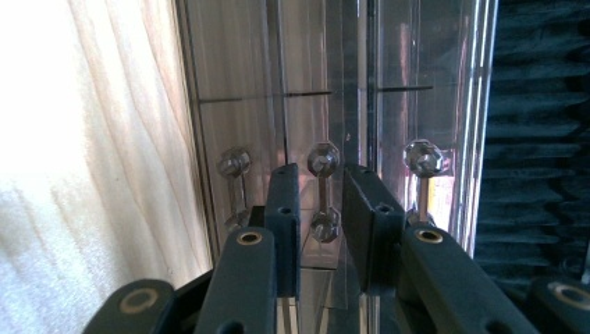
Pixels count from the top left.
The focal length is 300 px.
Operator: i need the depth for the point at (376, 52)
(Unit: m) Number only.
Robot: 0.102
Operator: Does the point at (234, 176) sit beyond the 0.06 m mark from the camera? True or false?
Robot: True
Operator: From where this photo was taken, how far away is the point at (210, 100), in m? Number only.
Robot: 0.116
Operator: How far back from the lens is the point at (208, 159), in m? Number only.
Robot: 0.122
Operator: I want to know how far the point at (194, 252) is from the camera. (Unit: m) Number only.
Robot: 0.123
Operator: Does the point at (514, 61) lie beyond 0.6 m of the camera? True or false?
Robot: True
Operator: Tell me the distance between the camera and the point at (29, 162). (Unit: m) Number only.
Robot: 0.062
